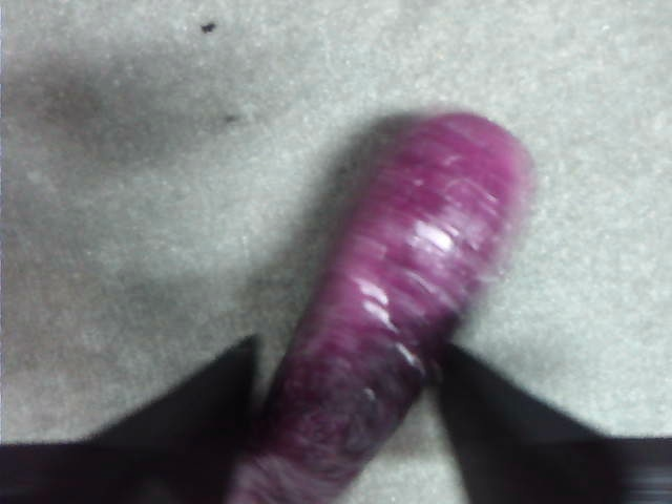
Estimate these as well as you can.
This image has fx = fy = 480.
> Which lies at a shorter distance from the camera: the surface at (599, 26) or the surface at (33, 356)?
The surface at (599, 26)
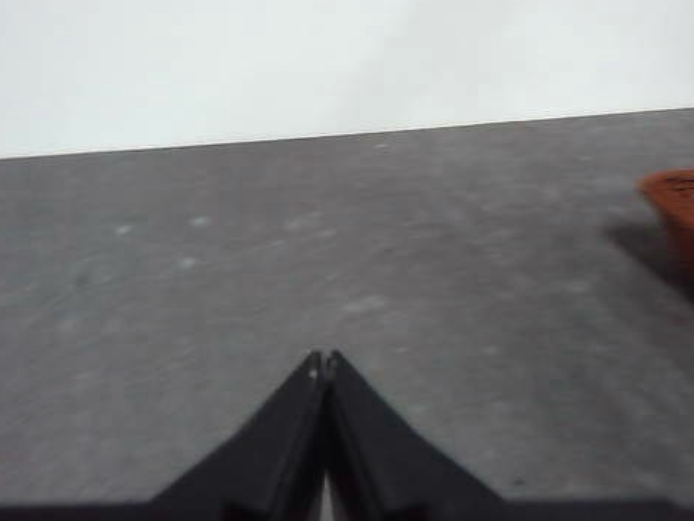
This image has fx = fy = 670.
> Which lies at a shorter distance from the camera: the surface at (123, 129) or the surface at (573, 55)?
The surface at (123, 129)
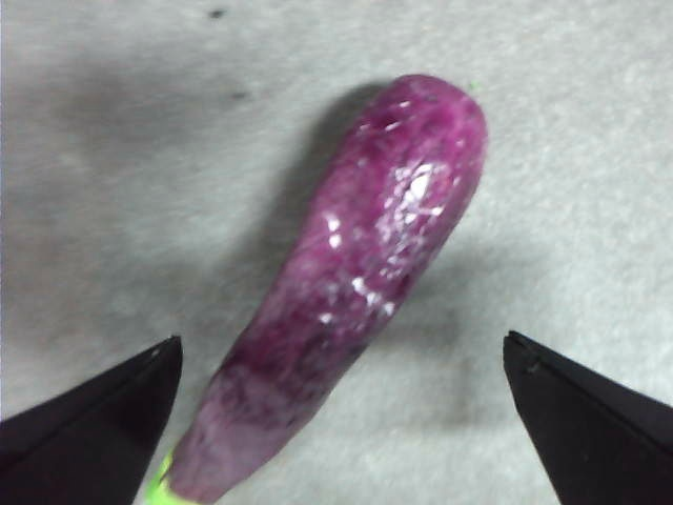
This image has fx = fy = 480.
> Which lies at a shorter distance from the camera: the surface at (640, 290) or the surface at (45, 273)?
The surface at (640, 290)
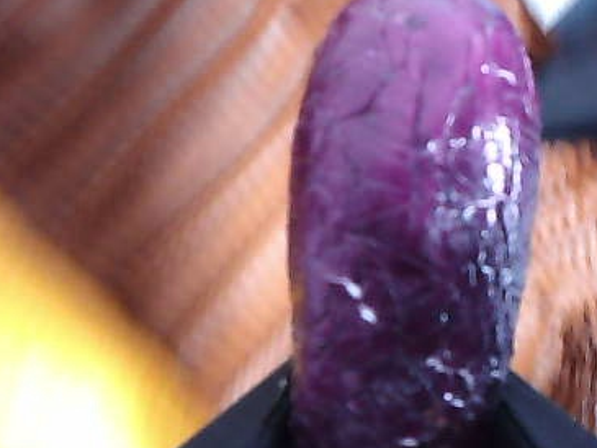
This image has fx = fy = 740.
> Which lies at a shorter distance from the camera: the surface at (594, 61) or the surface at (385, 391)?
The surface at (385, 391)
